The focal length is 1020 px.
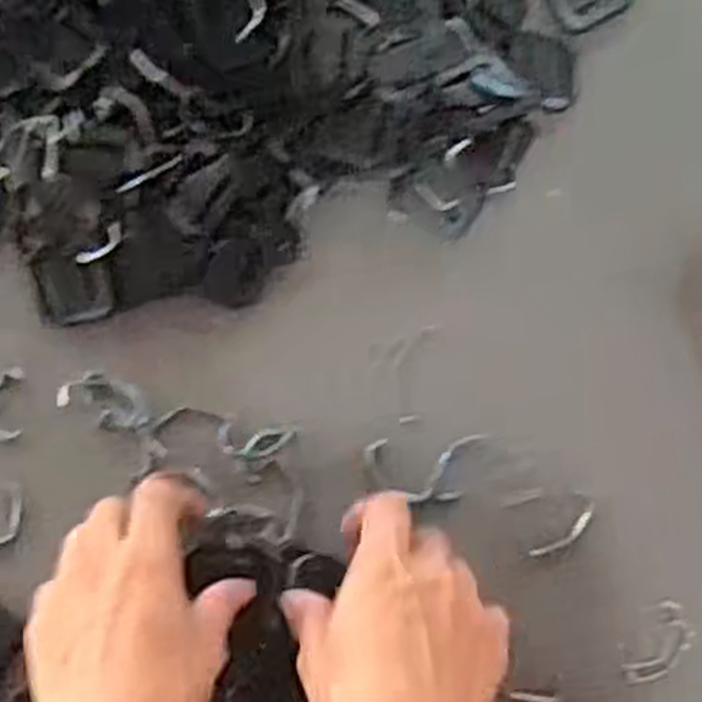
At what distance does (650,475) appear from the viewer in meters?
0.468

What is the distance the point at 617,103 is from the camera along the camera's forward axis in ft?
1.665

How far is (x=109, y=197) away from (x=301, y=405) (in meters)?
0.128

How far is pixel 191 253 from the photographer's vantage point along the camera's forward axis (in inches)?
18.59

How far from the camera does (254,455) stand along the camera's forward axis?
17.94 inches

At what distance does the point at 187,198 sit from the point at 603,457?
0.224 meters

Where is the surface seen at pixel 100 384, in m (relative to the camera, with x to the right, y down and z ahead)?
(-0.112, 0.015, 0.457)

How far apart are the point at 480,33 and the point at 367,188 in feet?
0.314

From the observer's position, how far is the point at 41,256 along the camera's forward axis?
0.467 m

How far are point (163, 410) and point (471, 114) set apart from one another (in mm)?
200

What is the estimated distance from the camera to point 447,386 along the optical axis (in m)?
0.474

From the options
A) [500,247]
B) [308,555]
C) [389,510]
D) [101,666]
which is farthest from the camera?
[500,247]

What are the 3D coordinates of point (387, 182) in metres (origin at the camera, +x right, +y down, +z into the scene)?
(0.017, -0.077, 0.488)

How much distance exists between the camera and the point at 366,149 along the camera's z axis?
1.597ft

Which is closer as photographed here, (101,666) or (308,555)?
(101,666)

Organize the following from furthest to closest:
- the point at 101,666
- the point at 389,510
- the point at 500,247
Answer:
the point at 500,247 > the point at 389,510 > the point at 101,666

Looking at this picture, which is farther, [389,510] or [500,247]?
[500,247]

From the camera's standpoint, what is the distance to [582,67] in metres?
0.513

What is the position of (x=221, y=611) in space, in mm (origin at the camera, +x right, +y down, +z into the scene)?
(-52, 104, 400)

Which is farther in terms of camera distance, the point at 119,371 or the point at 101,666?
the point at 119,371

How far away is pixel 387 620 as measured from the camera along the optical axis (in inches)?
13.96

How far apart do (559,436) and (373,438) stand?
0.086 meters
